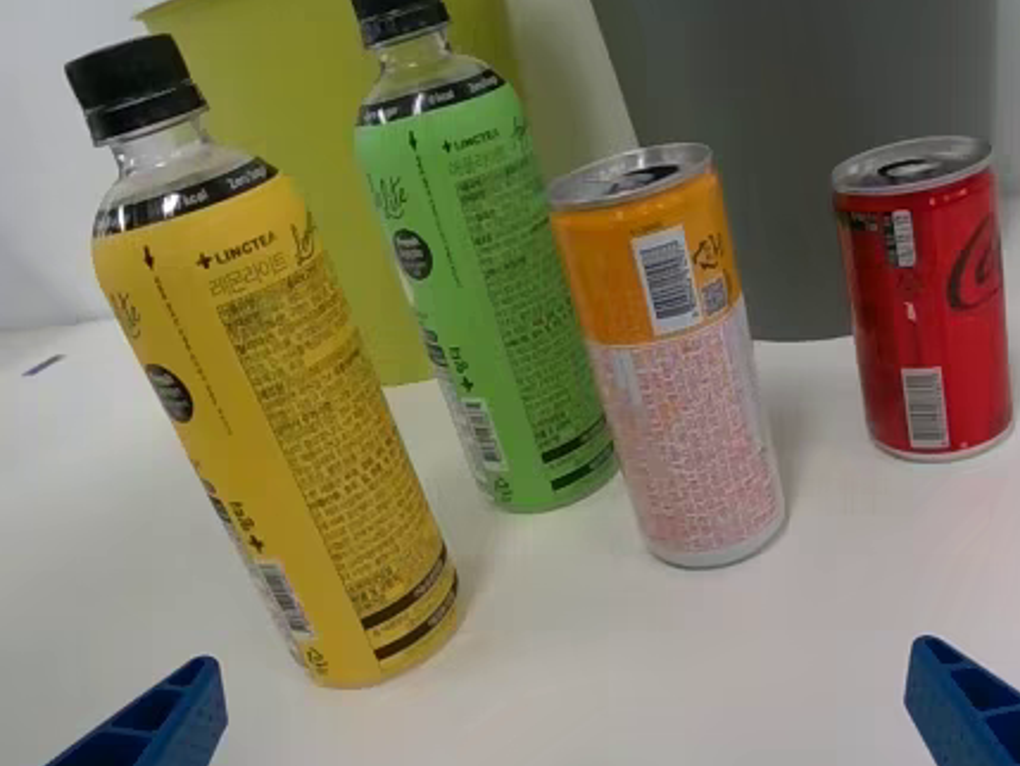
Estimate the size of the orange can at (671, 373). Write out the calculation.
True size ≈ 13.9 cm
Endpoints: (626, 154), (712, 566)
Size in the image = sqrt((712 - 626)^2 + (566 - 154)^2) = 421 px
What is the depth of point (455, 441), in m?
0.457
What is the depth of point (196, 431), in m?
0.268
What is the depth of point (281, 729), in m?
0.306
